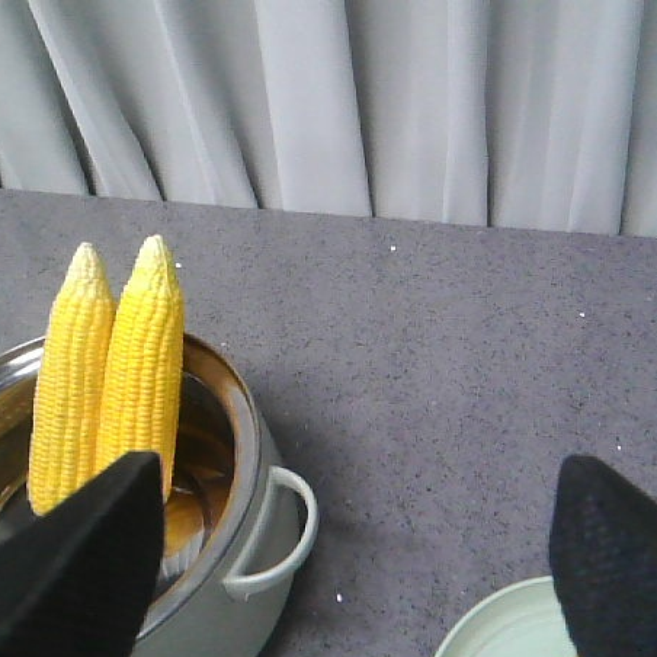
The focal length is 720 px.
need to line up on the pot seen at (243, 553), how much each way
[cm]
left: 6.2, down: 17.6
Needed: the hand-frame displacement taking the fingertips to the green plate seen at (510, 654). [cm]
right: 8.9, down: 26.7, forward: 22.9
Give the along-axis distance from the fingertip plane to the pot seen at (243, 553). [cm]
21.0
